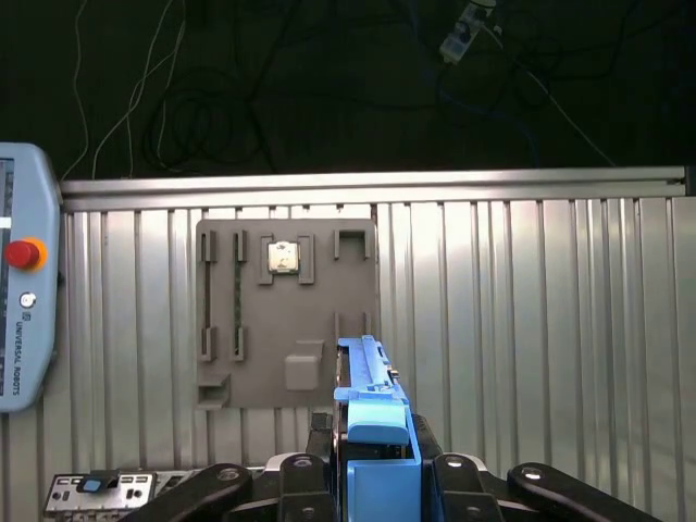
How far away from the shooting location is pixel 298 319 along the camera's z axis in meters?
0.493

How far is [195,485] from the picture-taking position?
10.0 centimetres

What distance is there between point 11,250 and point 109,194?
0.376ft

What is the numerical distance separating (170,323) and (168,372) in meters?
0.057

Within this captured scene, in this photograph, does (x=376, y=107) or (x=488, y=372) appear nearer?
(x=488, y=372)

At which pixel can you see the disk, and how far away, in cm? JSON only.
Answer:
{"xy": [372, 418], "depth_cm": 12.8}

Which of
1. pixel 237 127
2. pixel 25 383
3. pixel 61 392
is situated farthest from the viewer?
pixel 237 127

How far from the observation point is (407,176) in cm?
50.9

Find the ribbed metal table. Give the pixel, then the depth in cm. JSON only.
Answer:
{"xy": [523, 326], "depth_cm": 50.7}

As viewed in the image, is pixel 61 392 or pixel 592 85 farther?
pixel 592 85

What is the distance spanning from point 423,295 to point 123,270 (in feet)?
1.154

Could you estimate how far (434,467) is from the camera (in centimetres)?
11.6

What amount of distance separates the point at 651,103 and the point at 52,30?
1919 mm

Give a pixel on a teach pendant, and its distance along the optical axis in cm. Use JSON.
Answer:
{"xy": [23, 294], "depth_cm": 46.2}

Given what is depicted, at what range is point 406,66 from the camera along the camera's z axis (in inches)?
52.95

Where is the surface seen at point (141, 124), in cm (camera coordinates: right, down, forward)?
(-64.2, -44.3, 132.9)

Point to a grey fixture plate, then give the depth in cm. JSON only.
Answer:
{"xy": [289, 315], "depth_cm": 49.3}

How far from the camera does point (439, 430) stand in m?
0.502

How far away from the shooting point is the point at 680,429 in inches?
20.02

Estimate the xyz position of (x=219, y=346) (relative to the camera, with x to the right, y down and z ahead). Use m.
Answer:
(-0.147, 0.090, 0.488)

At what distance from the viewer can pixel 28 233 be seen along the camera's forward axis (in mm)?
462
